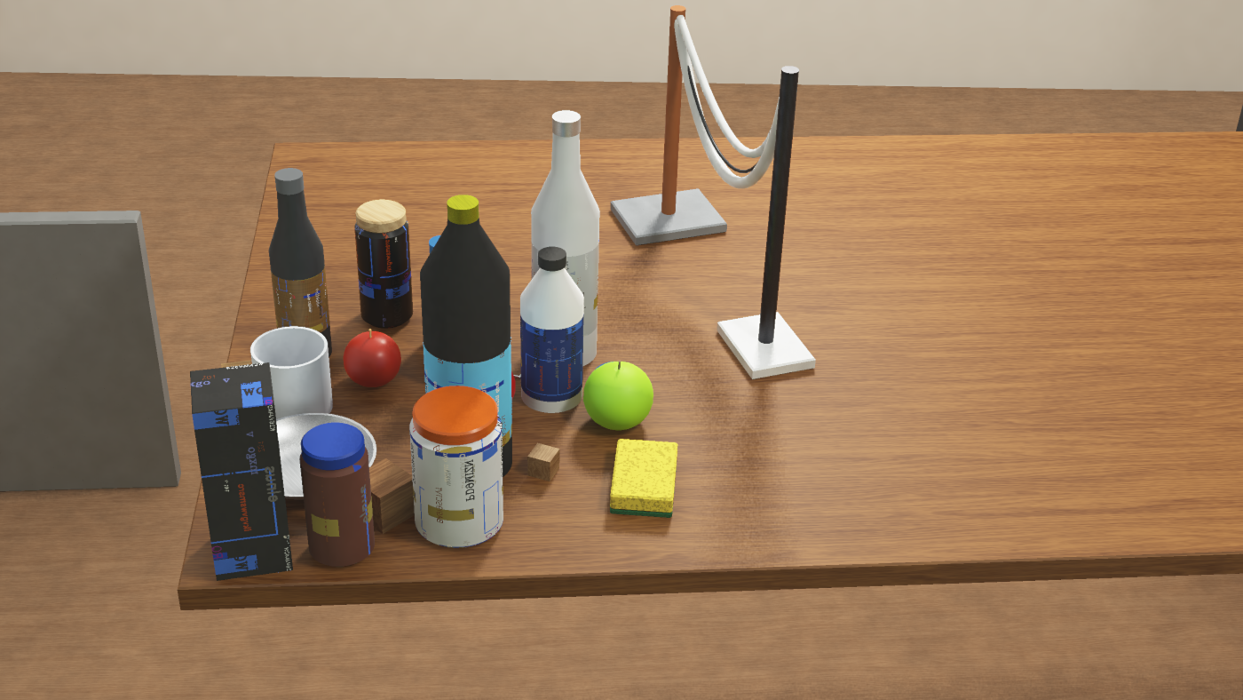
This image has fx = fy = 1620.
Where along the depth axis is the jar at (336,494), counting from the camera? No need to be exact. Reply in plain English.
Estimated at 5 ft.
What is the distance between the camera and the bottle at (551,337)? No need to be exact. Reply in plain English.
6 ft from the camera.
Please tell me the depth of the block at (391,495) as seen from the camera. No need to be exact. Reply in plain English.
Roughly 5 ft from the viewpoint.
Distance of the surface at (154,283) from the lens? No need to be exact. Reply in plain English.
The surface at (154,283) sits about 12 ft away.
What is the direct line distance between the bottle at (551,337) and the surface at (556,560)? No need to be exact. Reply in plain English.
About 1 ft apart.
